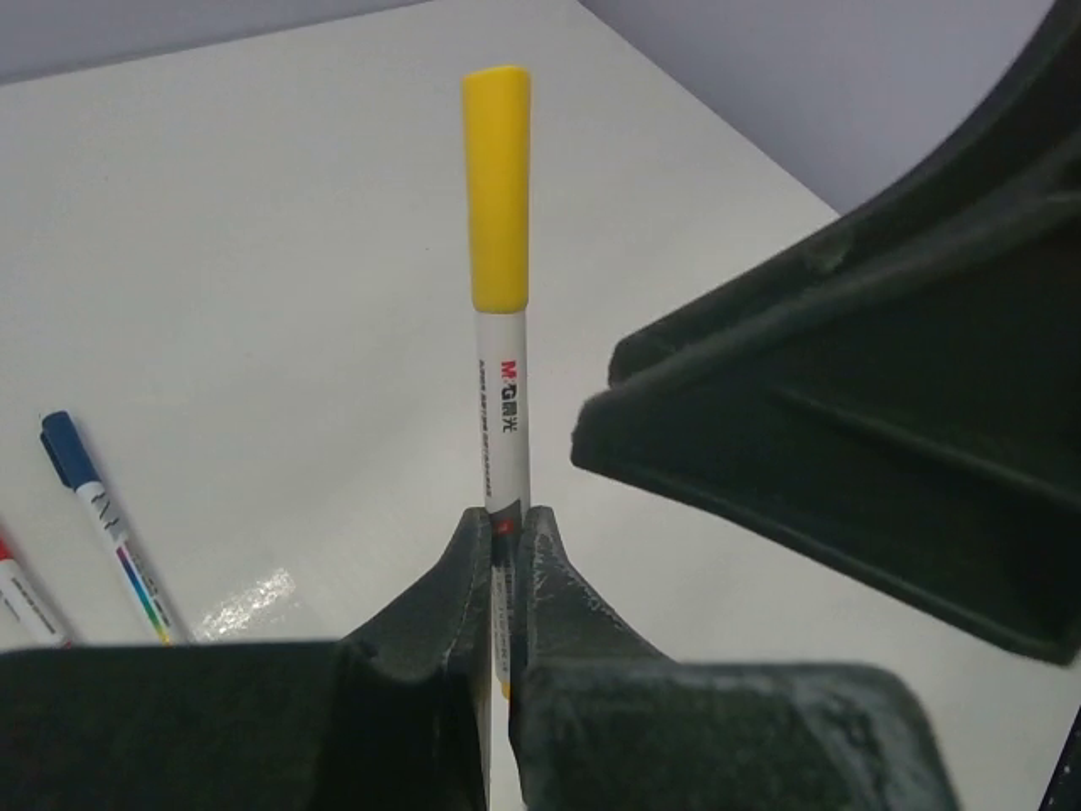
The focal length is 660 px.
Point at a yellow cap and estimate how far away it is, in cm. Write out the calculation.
Position in the image: (497, 92)
Edges: (496, 68), (496, 313)
Span in pixels = 313 − 68 = 245 px
Real span ≈ 4.2 cm
Depth = focal length × real span / span in pixels = 660 × 4.2 / 245 = 11.3 cm
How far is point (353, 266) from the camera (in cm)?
40.5
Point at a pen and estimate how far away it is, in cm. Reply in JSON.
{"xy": [61, 440], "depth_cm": 29.7}
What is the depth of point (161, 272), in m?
0.368
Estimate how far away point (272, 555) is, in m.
0.302
